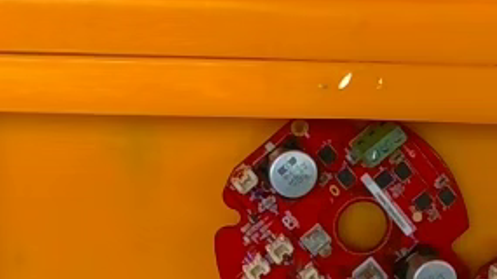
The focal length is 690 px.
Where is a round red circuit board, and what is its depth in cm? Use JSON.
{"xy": [267, 265], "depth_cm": 24.4}
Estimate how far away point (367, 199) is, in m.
0.245
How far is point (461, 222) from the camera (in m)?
0.250
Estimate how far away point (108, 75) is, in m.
0.176
